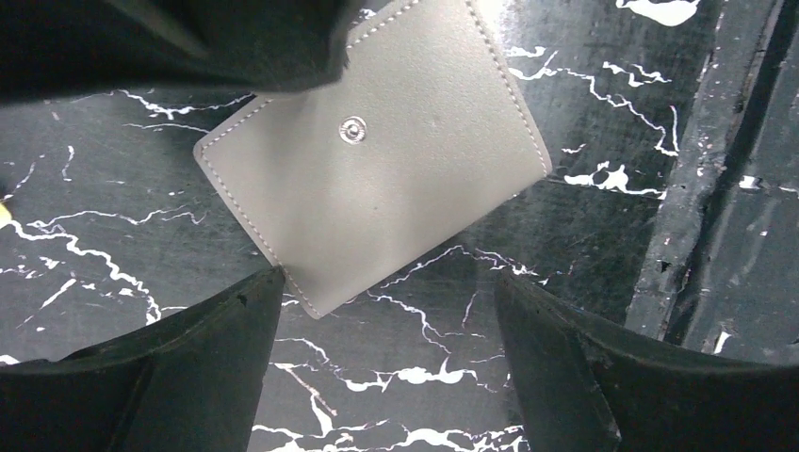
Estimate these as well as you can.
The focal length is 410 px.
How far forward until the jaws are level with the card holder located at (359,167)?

2.2 cm

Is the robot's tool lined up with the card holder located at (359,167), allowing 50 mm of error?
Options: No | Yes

Yes

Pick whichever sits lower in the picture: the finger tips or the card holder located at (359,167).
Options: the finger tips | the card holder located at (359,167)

the finger tips

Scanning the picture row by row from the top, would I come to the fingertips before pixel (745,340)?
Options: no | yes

yes

